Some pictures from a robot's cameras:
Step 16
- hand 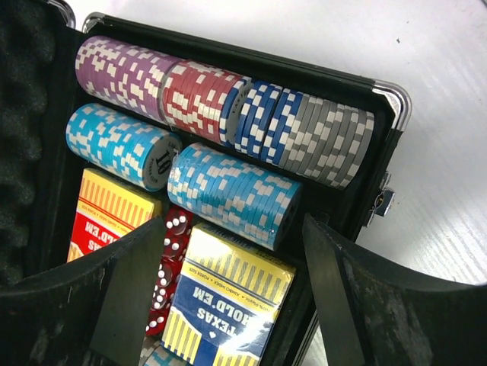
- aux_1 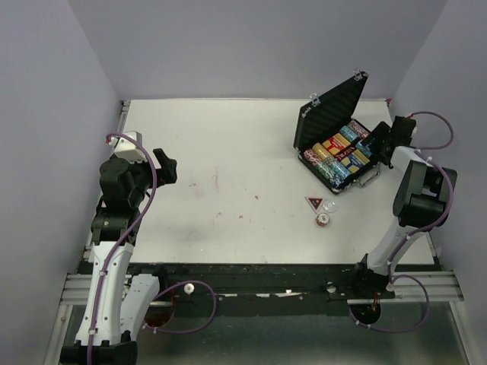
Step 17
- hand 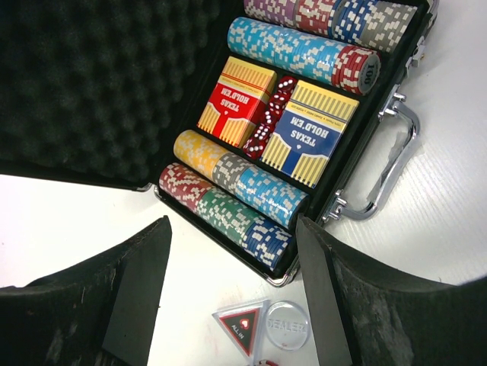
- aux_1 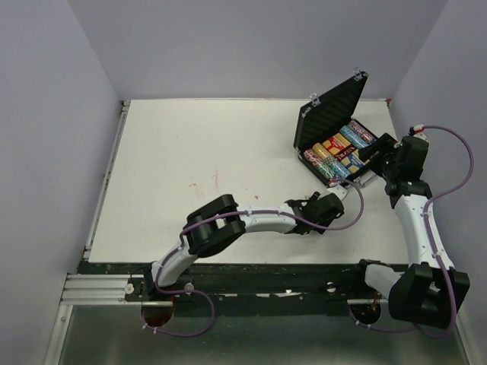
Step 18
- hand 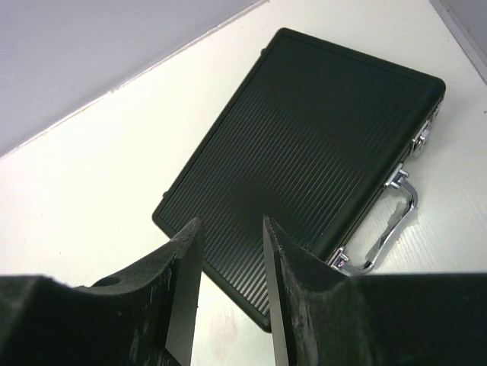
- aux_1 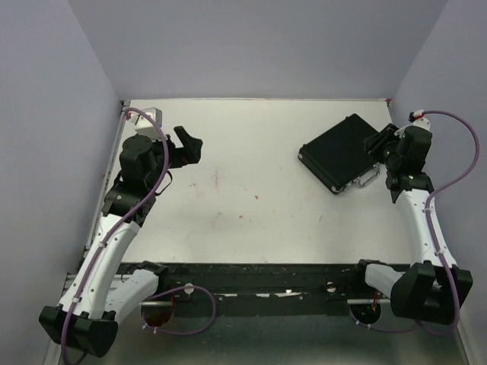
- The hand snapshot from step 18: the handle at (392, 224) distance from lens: 31.6 cm
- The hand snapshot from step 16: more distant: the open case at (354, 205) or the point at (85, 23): The point at (85, 23)
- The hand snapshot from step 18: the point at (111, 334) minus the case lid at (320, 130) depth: -26.1 cm
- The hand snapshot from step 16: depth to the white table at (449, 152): 15.4 cm
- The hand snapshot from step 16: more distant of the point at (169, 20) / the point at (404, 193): The point at (169, 20)
